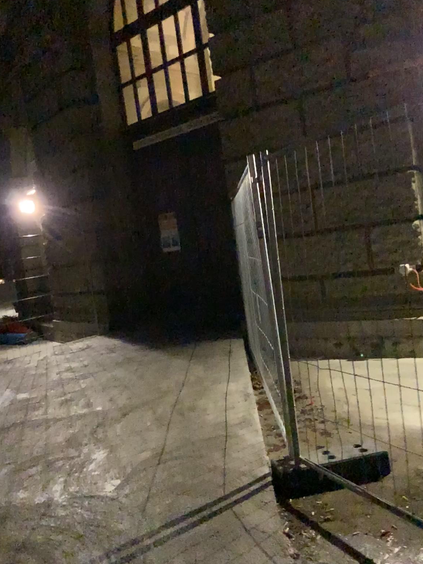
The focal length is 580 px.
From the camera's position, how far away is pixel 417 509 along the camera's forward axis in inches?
107

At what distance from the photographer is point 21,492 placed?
3498 millimetres

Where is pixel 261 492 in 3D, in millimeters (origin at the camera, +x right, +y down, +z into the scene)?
(273, 1157, 3208)

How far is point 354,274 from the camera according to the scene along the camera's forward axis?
2.76 meters

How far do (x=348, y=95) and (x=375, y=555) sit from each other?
6.77 ft

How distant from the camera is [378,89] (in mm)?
2442

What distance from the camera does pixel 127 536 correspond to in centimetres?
288

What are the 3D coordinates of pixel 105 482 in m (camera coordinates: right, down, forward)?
(-0.64, 1.21, 3.52)

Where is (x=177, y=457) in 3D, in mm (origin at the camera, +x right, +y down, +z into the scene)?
(-224, 1136, 3767)

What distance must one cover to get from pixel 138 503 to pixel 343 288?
5.32ft

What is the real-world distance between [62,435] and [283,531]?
2154 millimetres

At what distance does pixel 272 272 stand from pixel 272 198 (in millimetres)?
442

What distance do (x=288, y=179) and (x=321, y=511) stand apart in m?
1.78

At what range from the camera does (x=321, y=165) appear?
292cm

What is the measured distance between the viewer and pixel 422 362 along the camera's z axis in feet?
7.89

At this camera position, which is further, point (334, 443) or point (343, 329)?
point (334, 443)

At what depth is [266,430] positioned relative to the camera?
4.02 m

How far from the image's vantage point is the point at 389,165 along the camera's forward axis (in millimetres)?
2447

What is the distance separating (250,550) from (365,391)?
0.90 meters
